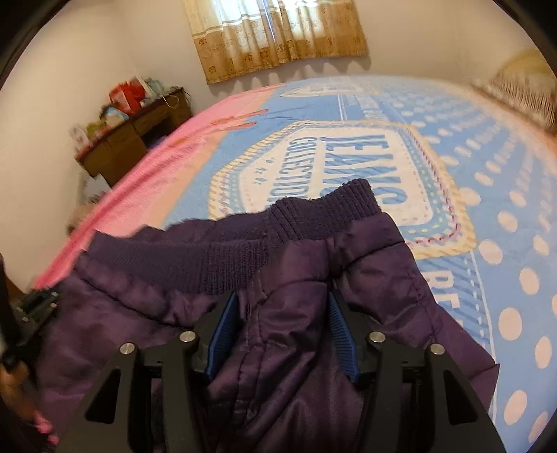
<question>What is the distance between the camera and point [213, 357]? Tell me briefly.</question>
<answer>Maybe 6.7 centimetres.</answer>
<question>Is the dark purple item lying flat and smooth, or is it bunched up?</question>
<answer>bunched up</answer>
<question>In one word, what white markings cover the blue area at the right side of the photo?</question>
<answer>spots</answer>
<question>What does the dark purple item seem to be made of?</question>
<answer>fabric</answer>
